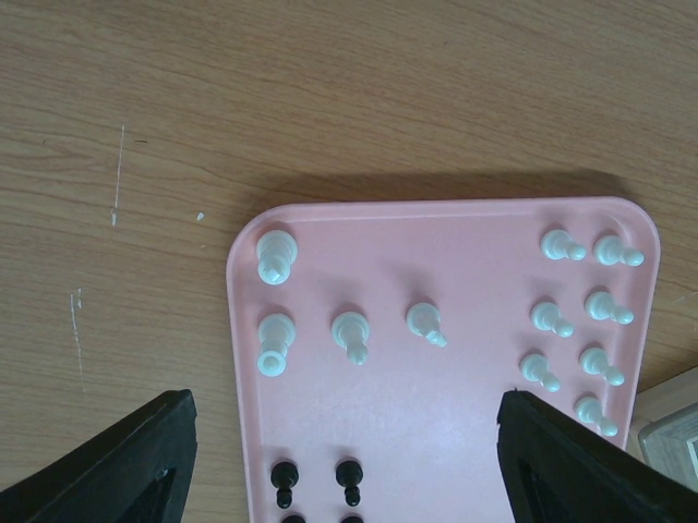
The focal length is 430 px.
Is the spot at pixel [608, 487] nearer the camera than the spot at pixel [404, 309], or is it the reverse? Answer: the spot at pixel [608, 487]
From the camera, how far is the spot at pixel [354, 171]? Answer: about 207 mm
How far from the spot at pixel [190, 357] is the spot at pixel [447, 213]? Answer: about 153 mm
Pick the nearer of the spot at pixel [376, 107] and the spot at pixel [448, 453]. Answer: the spot at pixel [376, 107]
